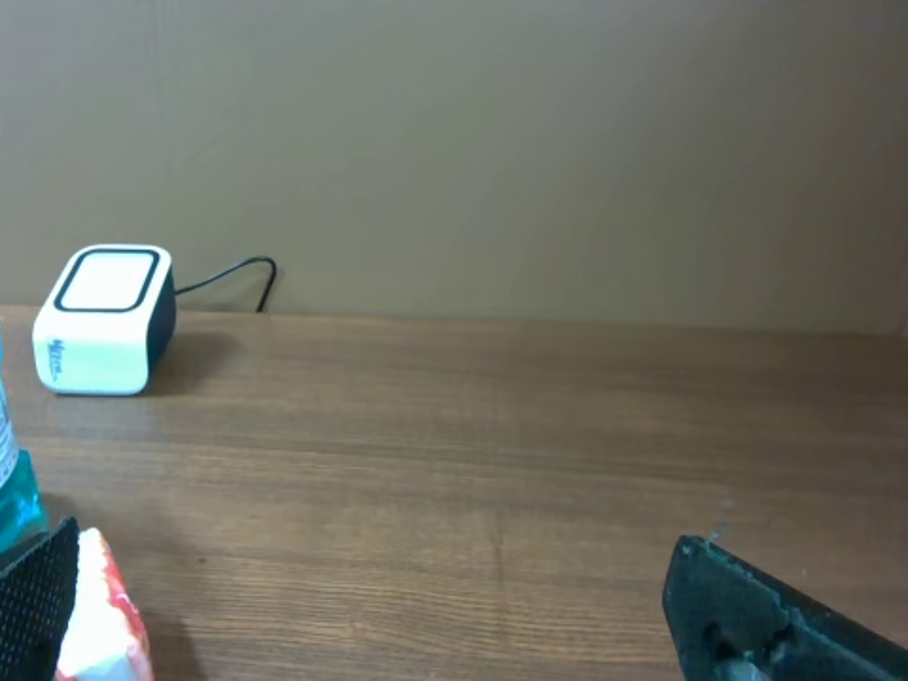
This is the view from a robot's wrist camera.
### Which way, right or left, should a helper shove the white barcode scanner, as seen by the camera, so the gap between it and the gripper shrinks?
right

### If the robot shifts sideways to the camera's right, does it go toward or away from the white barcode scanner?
away from

